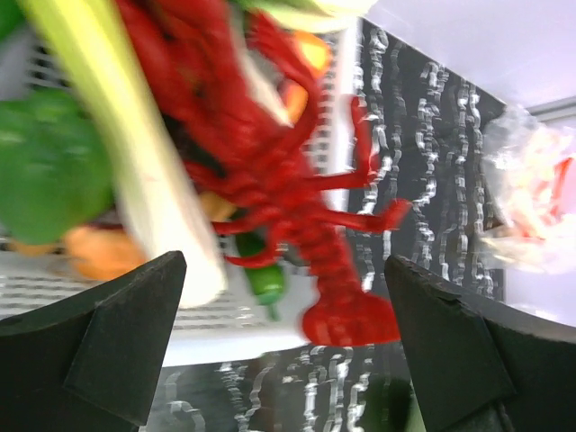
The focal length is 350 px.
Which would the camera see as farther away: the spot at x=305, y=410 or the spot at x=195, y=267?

the spot at x=305, y=410

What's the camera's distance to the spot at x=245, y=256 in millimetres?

about 274 mm

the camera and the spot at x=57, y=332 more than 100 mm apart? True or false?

false

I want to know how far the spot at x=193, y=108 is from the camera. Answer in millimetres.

about 210 mm

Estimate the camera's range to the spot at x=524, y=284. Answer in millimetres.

about 687 mm

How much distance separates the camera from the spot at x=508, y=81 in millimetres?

about 606 mm

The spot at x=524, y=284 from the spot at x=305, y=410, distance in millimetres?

about 546 mm

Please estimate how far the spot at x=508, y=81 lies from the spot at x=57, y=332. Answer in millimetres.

about 736 mm

